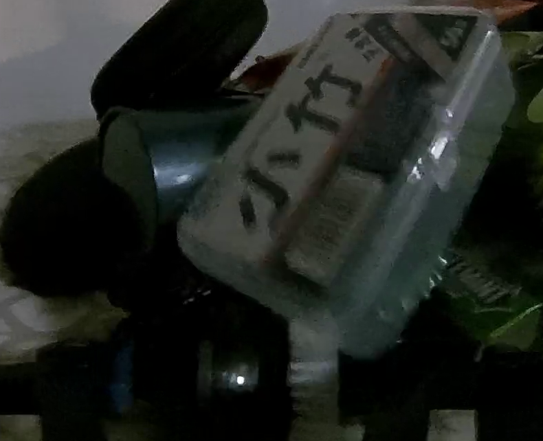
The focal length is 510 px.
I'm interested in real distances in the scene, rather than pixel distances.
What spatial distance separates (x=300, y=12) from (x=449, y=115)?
24.4cm

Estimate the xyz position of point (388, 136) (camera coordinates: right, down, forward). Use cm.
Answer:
(2.5, -1.8, 10.6)

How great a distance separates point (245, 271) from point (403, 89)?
0.053m

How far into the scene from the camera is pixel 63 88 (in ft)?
0.986

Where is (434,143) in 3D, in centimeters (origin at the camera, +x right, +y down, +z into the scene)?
(3.3, -1.5, 10.0)

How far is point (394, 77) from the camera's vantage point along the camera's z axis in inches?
4.40

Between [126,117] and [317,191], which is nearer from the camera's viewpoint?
[317,191]

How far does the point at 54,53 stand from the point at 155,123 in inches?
7.89

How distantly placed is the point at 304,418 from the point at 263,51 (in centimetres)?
26.3

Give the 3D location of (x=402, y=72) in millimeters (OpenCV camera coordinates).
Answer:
(30, -33, 111)

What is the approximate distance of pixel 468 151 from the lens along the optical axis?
10.6 centimetres

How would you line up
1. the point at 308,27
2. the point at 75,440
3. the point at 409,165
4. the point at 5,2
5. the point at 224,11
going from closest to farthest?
the point at 75,440 < the point at 409,165 < the point at 224,11 < the point at 5,2 < the point at 308,27

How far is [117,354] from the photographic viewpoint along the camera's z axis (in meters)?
0.103

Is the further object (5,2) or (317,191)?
(5,2)

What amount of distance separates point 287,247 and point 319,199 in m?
0.012

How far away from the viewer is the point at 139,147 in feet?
0.418

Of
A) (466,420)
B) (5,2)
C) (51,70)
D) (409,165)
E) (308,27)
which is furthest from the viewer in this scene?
(308,27)

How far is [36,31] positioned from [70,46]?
2.4 centimetres

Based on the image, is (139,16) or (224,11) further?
(139,16)

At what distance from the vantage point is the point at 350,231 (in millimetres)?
101

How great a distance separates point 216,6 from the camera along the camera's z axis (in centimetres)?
16.1

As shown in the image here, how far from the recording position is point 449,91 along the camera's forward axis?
102 millimetres

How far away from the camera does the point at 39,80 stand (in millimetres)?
293
